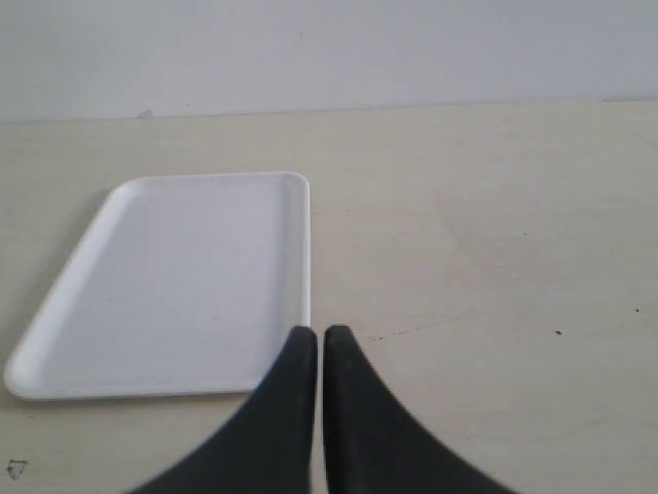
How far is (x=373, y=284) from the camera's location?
391 mm

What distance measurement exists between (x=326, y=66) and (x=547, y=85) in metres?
0.282

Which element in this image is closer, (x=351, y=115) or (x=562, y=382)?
(x=562, y=382)

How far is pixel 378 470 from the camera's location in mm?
63

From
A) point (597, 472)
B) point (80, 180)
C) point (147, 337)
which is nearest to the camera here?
point (597, 472)

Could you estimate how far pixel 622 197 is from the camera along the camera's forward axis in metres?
0.477

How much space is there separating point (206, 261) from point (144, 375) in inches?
4.47

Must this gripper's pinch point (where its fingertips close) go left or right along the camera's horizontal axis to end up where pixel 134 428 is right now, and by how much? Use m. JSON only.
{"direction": "left", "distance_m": 0.113}

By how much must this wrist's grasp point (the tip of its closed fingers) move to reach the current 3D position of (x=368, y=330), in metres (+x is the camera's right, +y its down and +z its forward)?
(0.029, 0.041, 0.232)

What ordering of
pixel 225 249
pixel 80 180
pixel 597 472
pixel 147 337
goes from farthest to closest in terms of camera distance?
pixel 80 180, pixel 225 249, pixel 147 337, pixel 597 472

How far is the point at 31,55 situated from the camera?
0.619m

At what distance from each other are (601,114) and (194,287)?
1.740 ft

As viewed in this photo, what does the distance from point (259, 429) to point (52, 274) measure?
0.402 m

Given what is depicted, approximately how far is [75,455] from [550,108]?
24.46 inches

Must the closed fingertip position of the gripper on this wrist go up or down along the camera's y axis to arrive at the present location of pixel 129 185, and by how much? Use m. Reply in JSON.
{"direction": "up", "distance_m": 0.072}

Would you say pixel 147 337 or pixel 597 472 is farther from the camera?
pixel 147 337

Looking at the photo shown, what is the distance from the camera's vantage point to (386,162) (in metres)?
0.550

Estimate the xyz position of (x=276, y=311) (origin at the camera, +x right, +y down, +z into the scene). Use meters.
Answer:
(-0.038, 0.062, 0.369)

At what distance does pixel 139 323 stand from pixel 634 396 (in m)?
0.324

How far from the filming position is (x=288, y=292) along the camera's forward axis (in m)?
0.384

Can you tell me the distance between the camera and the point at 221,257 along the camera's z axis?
16.63 inches

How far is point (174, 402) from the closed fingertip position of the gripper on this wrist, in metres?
0.228

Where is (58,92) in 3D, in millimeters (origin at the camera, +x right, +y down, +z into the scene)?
(-342, -169, 649)

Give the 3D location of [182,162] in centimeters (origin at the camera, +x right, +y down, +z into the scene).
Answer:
(-16.2, -7.1, 56.7)

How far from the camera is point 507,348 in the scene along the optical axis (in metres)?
0.336

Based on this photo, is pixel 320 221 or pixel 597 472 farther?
pixel 320 221

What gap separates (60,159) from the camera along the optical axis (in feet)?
1.915
